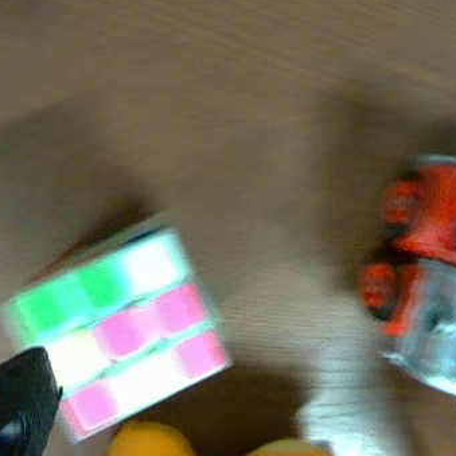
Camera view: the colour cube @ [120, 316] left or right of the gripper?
From what I can see, left.
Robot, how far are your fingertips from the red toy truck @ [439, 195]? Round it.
About 13 cm straight-line.
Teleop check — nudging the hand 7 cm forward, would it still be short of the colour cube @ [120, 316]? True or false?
False.
